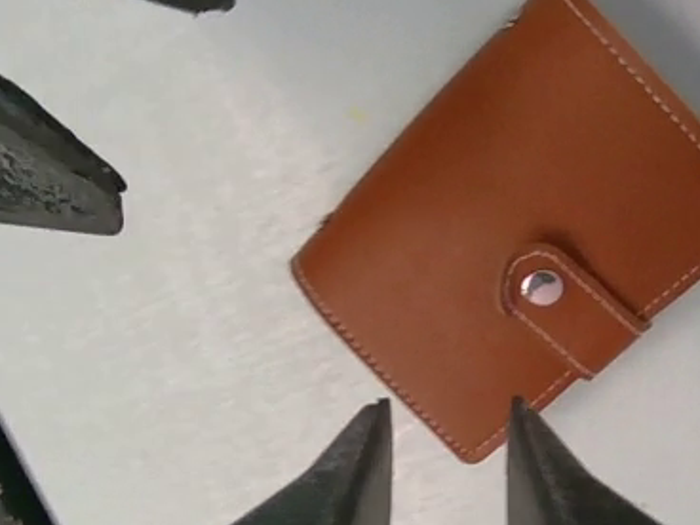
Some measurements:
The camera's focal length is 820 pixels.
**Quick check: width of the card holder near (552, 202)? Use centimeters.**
10.3 cm

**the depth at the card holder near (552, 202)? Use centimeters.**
20.0 cm

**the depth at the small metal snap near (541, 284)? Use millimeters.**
203 mm

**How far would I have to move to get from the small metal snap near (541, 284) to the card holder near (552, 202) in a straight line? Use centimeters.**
2.0 cm

